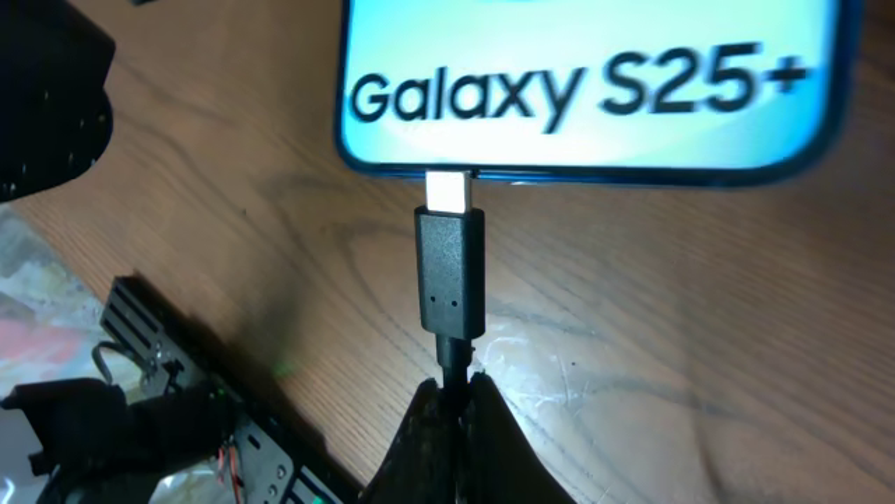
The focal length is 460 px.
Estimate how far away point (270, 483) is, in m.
0.357
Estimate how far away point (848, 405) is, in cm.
22.4
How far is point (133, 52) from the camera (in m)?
0.502
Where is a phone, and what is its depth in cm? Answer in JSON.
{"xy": [632, 91], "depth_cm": 6.2}
